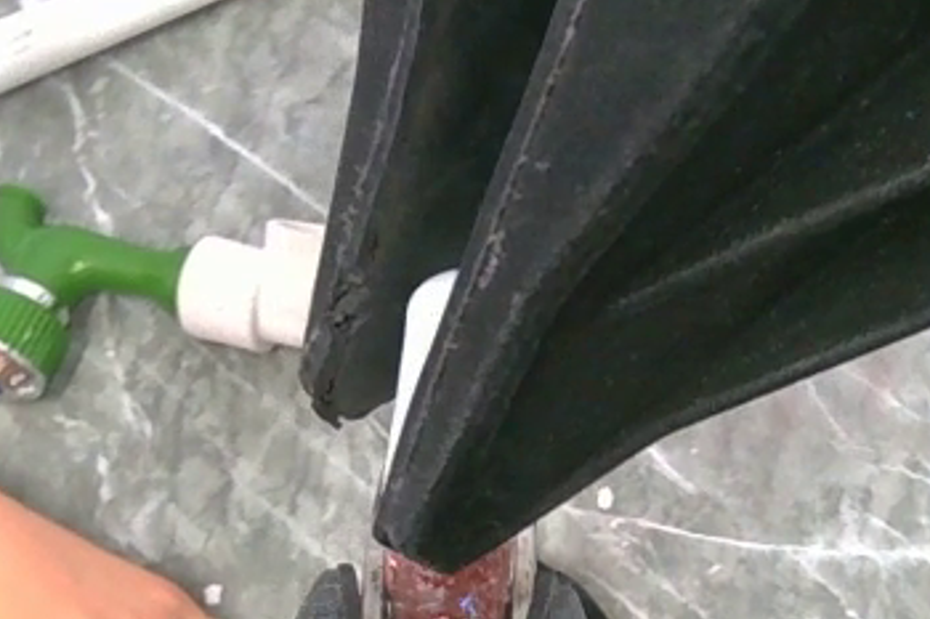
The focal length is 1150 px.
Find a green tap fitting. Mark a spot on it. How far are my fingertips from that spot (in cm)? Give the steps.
Where the fingertips would meet: at (468, 607), depth ≈ 14.9 cm
Green tap fitting: at (6, 344), depth ≈ 39.6 cm
Forward = object depth − fingertip depth = 39.6 − 14.9 = 24.7 cm
Right of the fingertips ≈ -17.0 cm
Down from the fingertips ≈ -6.2 cm
Straight-line distance = √(forward² + right² + down²) = √(24.7² + (-17.0)² + (-6.2)²) = 30.6 cm
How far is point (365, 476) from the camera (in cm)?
41.8
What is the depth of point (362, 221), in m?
0.11
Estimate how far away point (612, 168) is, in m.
0.08
